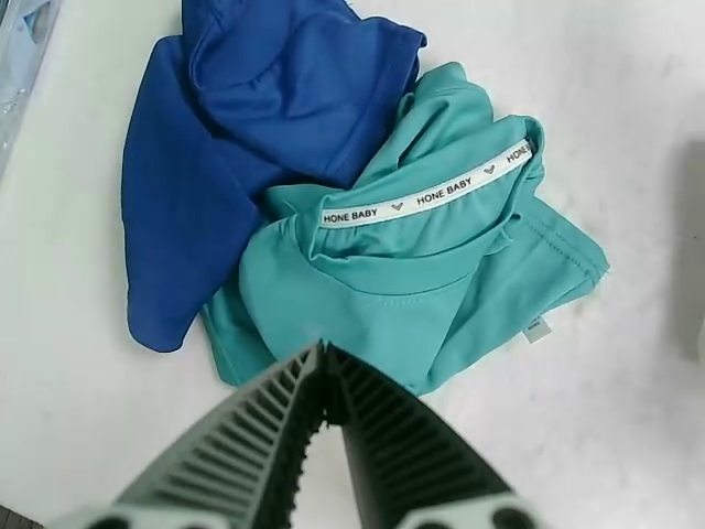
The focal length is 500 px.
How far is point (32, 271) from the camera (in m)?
0.351
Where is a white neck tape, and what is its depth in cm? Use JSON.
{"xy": [434, 197], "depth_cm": 24.5}
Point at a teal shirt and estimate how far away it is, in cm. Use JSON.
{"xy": [414, 269], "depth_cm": 24.8}
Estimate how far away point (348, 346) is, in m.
0.256
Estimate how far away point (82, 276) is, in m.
0.343
